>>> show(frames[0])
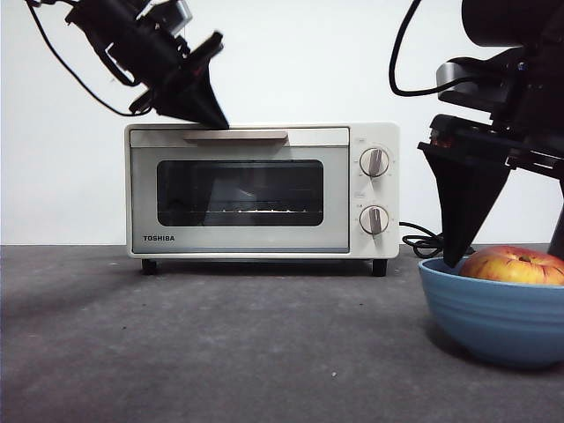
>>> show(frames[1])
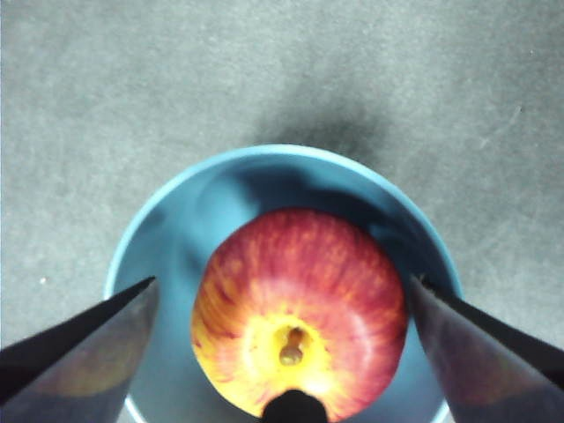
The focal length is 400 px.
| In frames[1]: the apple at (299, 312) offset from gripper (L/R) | Right: 0.003m |
